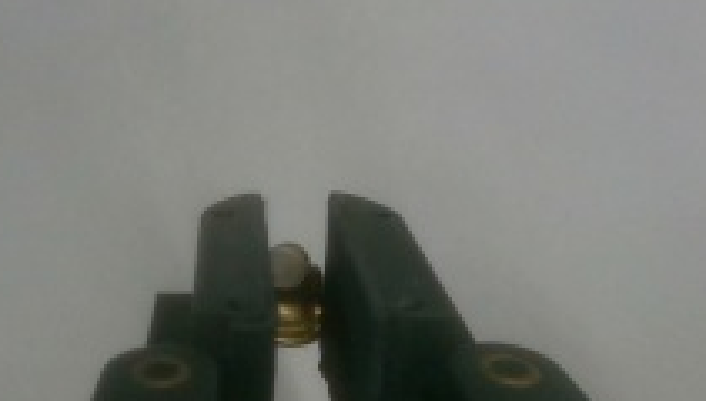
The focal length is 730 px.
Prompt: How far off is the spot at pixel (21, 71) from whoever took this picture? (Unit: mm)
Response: 163

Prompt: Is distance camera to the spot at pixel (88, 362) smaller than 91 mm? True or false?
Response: False.

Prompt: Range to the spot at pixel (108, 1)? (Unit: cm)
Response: 17.1

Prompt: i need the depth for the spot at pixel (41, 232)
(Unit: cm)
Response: 14.9

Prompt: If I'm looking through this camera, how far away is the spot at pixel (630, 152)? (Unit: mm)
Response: 164

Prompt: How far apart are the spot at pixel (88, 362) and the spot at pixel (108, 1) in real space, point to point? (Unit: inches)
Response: 3.5

